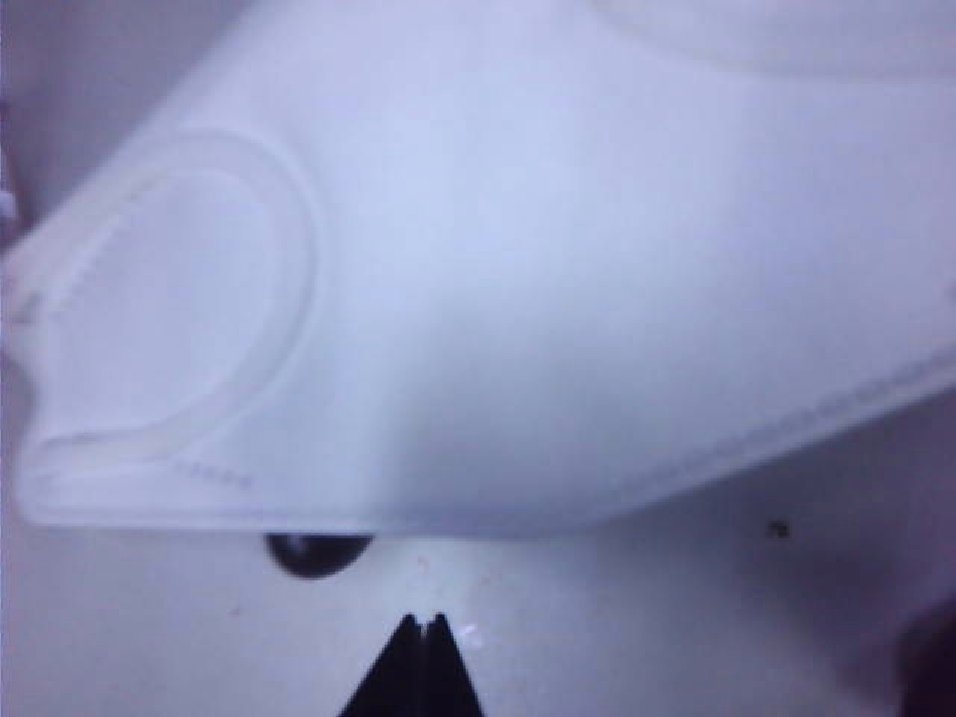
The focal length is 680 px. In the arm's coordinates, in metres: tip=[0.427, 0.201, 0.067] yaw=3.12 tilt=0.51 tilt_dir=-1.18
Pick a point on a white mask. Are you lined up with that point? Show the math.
White mask: pixel (493, 286)
Going straight down, the gripper lands at: (475, 545)
Offset right in the picture: about 0.004 m
Offset up in the picture: about 0.047 m
Picture right, in the arm's axes = (cos(yaw), sin(yaw)) = (cos(3.12), sin(3.12)) = (-1.000, 0.022)
Picture up, in the arm's axes = (-sin(yaw), cos(yaw)) = (-0.022, -1.000)
Move = offset right * picture right + offset up * picture up = 0.004 * (-1.000, 0.022) + 0.047 * (-0.022, -1.000) = (-0.005, -0.047) m
Target = tip + move = (0.427, 0.201) + (-0.005, -0.047) = (0.422, 0.154) m
Length of the move = sqrt((-0.005)^2 + (-0.047)^2) = 0.047 m
Lined up (within 0.02 m)? 0.047 >= 0.02, so no
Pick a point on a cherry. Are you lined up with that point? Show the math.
Cherry: pixel (317, 551)
Going straight down, the gripper lands at: (475, 545)
Offset right in the picture: about -0.021 m
Offset up in the picture: about 0.004 m
Picture right, in the arm's axes = (cos(yaw), sin(yaw)) = (cos(3.12), sin(3.12)) = (-1.000, 0.022)
Picture up, in the arm's axes = (-sin(yaw), cos(yaw)) = (-0.022, -1.000)
Move = offset right * picture right + offset up * picture up = -0.021 * (-1.000, 0.022) + 0.004 * (-0.022, -1.000) = (0.021, -0.004) m
Target = tip + move = (0.427, 0.201) + (0.021, -0.004) = (0.448, 0.197) m
Length of the move = sqrt(0.021^2 + (-0.004)^2) = 0.021 m
Lined up (within 0.02 m)? 0.021 >= 0.02, so no
